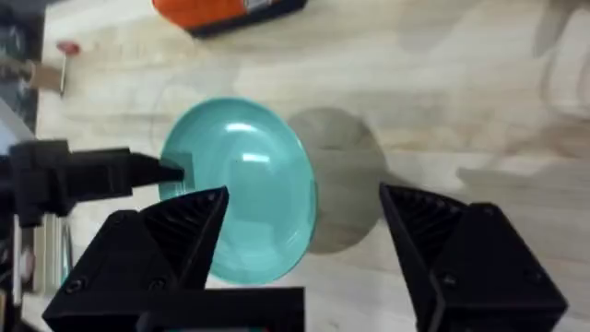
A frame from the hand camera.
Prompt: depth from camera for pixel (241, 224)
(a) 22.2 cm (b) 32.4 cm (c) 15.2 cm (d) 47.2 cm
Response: b

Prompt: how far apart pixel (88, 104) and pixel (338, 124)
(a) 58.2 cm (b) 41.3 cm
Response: a

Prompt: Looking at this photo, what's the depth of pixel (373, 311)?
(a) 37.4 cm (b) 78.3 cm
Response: a

